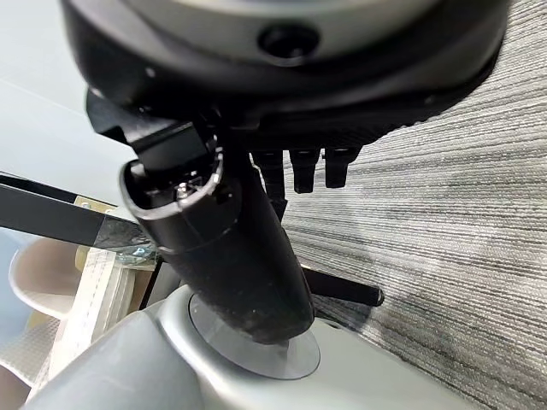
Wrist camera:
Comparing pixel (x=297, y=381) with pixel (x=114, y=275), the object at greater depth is pixel (x=114, y=275).
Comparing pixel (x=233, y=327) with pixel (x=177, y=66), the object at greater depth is pixel (x=233, y=327).
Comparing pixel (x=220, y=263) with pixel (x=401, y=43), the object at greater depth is pixel (x=220, y=263).
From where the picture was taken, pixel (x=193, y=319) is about 3.7 in away.
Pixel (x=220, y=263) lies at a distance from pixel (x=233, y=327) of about 1.2 in.
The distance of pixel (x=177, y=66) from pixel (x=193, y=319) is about 3.2 in.
